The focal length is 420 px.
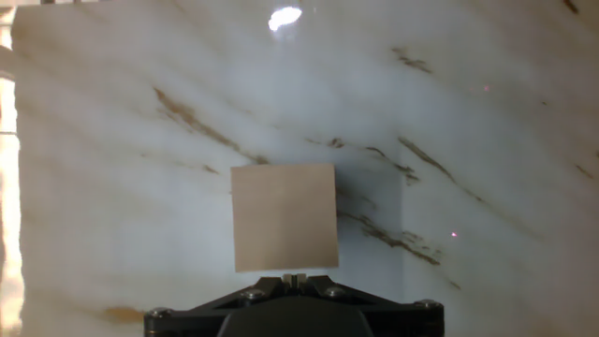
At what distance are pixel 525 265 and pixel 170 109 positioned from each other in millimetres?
263

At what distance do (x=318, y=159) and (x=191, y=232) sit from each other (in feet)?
0.328

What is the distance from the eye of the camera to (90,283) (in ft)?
0.944

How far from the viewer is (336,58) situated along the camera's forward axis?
0.287m

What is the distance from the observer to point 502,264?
289 mm

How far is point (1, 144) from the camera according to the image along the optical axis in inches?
11.27

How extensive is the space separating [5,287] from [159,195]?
0.122 metres

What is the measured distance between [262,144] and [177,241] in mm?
87

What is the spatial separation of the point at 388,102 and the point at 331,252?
4.51 inches

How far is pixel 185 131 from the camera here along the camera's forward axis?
0.943 ft

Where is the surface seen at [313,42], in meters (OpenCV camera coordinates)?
(0.007, -0.083, 0.287)

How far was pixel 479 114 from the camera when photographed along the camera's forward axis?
0.944 feet

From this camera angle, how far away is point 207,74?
28.7cm

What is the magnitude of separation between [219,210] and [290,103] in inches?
3.44

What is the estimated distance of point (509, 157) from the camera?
28.8cm

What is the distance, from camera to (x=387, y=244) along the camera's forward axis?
0.948 ft

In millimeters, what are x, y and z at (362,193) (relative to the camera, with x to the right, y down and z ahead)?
(41, 20, 288)

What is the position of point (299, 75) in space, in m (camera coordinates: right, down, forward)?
(-0.002, -0.061, 0.287)
